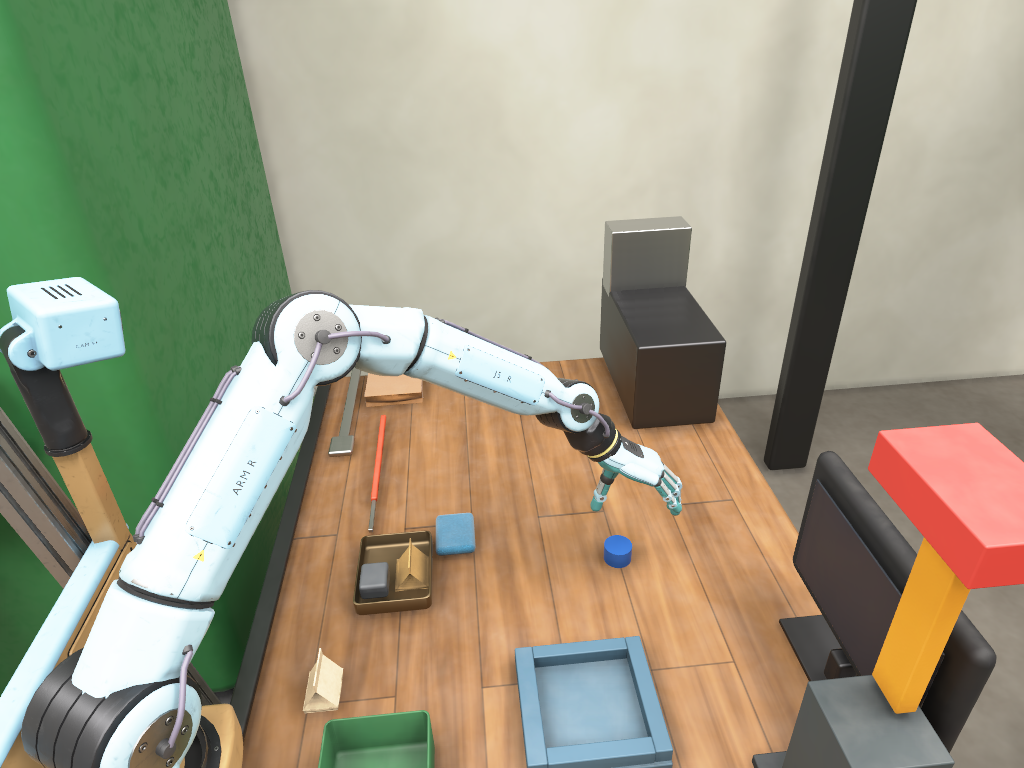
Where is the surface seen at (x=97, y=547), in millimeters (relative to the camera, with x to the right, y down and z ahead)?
(-532, 210, 896)

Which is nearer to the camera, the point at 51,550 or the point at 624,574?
the point at 51,550

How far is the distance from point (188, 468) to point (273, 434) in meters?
0.089

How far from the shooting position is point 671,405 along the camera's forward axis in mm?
1452

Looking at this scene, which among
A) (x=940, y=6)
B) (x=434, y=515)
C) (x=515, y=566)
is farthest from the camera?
(x=940, y=6)

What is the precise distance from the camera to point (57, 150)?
1.067 metres

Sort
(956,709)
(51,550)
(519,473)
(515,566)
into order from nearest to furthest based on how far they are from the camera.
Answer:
(956,709) → (51,550) → (515,566) → (519,473)

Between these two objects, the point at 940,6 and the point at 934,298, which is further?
the point at 934,298

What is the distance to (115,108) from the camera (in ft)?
4.116

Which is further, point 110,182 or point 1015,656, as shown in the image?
point 1015,656

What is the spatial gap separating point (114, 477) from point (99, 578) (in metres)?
0.544

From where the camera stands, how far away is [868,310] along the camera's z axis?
115.27 inches

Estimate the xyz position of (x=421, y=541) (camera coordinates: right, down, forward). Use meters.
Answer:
(-0.157, 0.273, 1.212)

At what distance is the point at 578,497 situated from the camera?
1304mm

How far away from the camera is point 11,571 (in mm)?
1434

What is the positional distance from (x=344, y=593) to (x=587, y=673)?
1.347ft

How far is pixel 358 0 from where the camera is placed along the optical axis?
2.171 metres

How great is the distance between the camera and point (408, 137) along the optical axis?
7.867 ft

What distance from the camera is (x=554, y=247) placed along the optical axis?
8.711ft

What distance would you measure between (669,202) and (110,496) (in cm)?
219.2

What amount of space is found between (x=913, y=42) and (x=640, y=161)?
0.988m

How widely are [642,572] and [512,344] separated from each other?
179.2cm

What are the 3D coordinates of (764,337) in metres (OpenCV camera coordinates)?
(1.067, -0.197, 2.951)
